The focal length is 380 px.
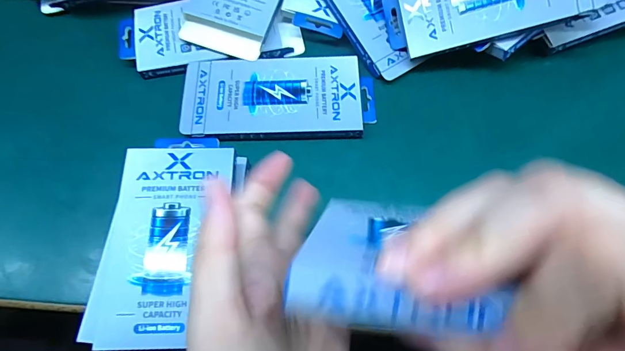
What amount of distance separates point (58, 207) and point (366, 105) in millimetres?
459

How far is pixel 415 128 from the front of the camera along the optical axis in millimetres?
337

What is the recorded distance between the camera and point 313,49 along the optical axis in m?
0.377

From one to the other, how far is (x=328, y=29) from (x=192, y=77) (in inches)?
5.31

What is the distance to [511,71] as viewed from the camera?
1.188 ft

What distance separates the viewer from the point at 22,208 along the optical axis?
49.7cm

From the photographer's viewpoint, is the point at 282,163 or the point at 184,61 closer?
the point at 282,163

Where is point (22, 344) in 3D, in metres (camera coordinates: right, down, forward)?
(-0.352, 0.206, 0.466)

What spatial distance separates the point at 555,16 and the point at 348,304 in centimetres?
31.7

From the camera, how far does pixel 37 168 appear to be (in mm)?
512

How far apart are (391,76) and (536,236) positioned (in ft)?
0.894

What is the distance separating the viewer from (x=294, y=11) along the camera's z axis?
36.6 cm

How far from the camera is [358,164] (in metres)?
0.328

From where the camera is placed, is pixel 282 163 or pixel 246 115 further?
pixel 246 115

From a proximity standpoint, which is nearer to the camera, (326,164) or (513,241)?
(513,241)

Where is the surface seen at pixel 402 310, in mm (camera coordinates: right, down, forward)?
(28, 42, 119)

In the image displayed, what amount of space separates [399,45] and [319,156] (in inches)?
5.17

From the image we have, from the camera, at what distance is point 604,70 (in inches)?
14.34

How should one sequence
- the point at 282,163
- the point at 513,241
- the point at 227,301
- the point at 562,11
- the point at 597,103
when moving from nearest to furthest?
the point at 513,241
the point at 227,301
the point at 282,163
the point at 562,11
the point at 597,103

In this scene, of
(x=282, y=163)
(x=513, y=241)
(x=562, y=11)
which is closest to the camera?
(x=513, y=241)

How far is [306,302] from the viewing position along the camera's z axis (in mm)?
123

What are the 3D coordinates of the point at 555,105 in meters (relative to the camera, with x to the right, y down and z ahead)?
(0.221, -0.064, 0.351)

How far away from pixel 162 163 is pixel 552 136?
32.7cm
